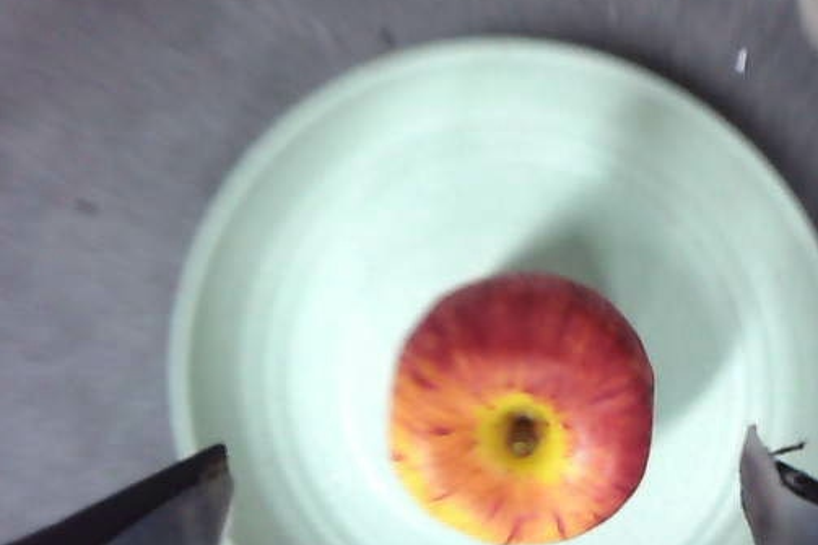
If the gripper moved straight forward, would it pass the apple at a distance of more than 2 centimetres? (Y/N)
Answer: N
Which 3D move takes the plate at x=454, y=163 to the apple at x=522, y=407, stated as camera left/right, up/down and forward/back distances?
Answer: Right 1.9 centimetres, then down 6.9 centimetres, then back 5.8 centimetres
